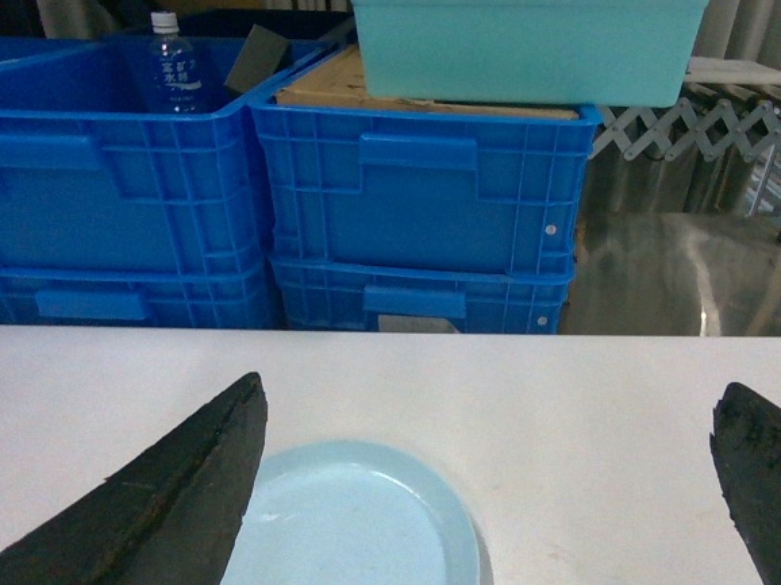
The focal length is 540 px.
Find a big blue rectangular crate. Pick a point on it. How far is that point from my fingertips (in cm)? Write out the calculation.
Where the fingertips would meet: at (488, 395), depth ≈ 10.1 cm
Big blue rectangular crate: at (331, 295), depth ≈ 56.9 cm
Ahead = object depth − fingertip depth = 56.9 − 10.1 = 46.8 cm
Right of the fingertips ≈ -12.3 cm
Down from the fingertips ≈ 0.0 cm
Total distance = √(ahead² + right² + down²) = √(46.8² + (-12.3)² + 0.0²) = 48.4 cm
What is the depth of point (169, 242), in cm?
50.4
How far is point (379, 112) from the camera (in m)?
0.479
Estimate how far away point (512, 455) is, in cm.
40.8
